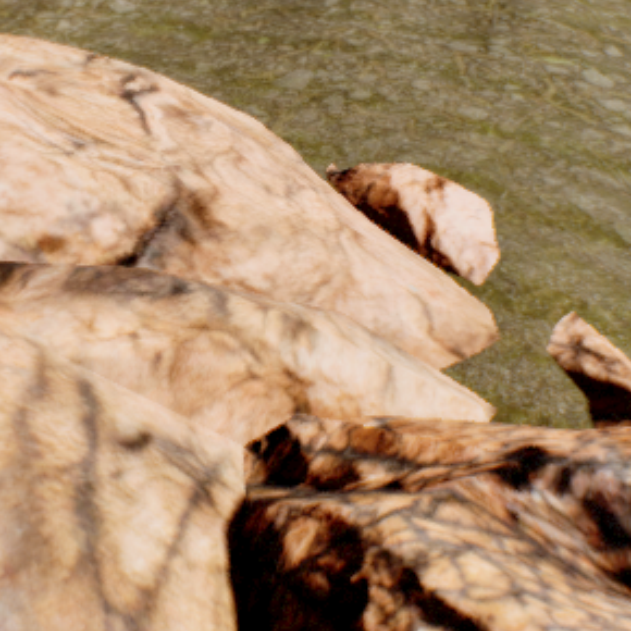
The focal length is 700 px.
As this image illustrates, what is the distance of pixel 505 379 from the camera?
1071 cm

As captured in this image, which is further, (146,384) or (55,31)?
(55,31)

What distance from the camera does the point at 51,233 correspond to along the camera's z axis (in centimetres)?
882

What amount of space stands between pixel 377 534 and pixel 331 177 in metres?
11.2

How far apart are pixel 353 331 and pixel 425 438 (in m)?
2.73

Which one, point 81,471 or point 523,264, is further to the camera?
point 523,264

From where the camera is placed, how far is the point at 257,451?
7.36 metres

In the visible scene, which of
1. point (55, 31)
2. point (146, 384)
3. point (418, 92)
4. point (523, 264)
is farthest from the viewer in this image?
point (55, 31)

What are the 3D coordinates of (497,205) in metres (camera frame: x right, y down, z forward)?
(3.59, -2.31, 14.47)

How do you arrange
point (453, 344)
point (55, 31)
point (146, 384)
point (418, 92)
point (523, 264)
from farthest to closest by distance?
point (55, 31), point (418, 92), point (523, 264), point (453, 344), point (146, 384)

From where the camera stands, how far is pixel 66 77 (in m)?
12.3

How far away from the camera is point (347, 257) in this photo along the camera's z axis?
11.1 metres

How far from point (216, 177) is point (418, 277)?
3.65 meters

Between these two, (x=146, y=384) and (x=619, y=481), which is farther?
(x=146, y=384)

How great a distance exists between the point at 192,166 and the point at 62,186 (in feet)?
8.85

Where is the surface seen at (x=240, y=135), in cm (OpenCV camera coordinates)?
(-150, -358, 1340)

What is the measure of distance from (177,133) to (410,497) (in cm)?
844

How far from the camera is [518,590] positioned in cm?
454

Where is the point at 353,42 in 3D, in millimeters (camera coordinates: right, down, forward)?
(1259, -8887, 21737)

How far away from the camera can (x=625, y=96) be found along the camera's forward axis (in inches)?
783

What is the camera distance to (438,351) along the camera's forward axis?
35.8 feet

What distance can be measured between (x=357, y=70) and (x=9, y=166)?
13.6 metres

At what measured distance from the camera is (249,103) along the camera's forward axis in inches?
729
